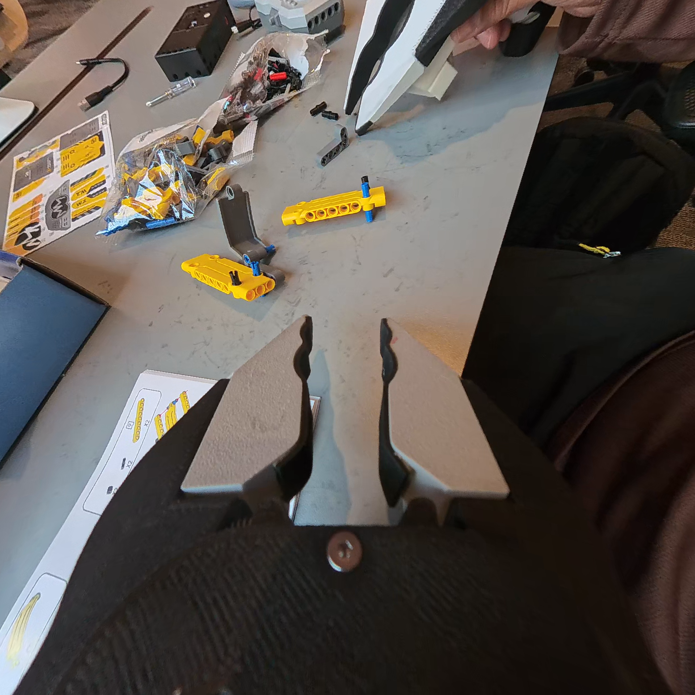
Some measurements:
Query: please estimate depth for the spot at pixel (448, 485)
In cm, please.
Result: 6.4 centimetres.
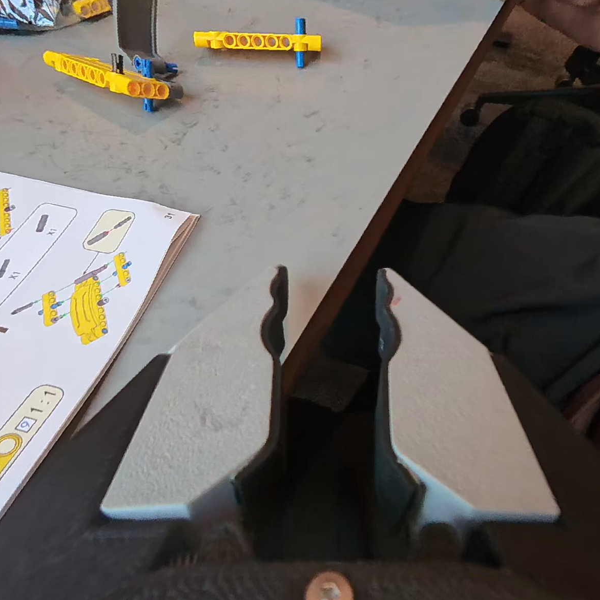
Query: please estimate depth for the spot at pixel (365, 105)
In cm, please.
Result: 23.1 centimetres.
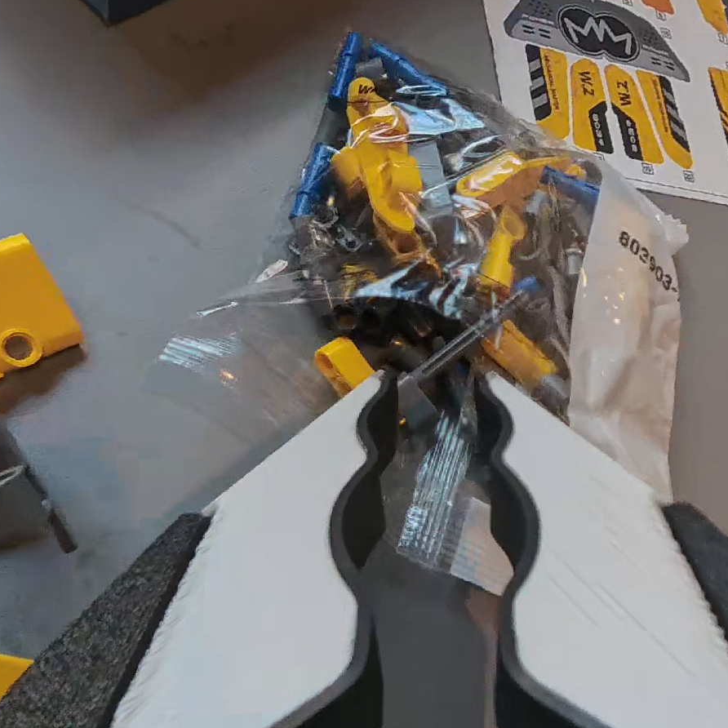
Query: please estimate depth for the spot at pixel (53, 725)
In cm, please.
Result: 6.6 centimetres.
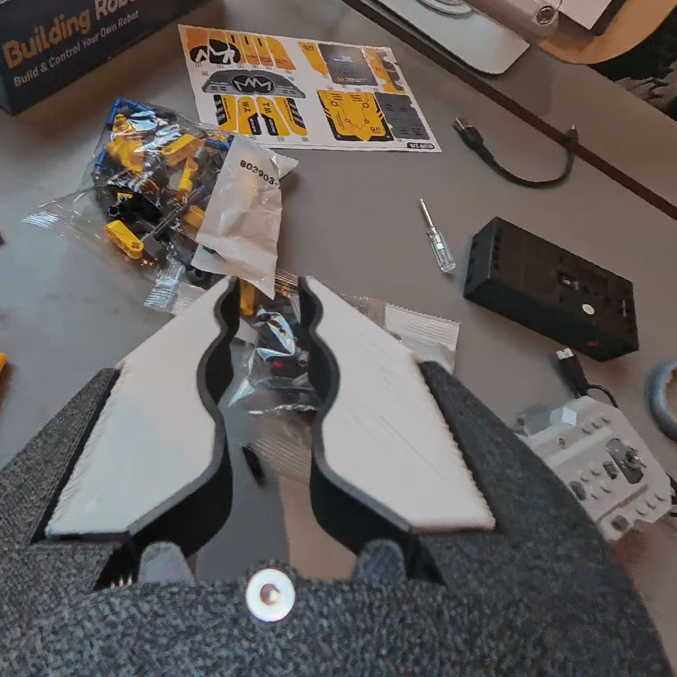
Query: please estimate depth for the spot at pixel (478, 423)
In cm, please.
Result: 8.7 centimetres.
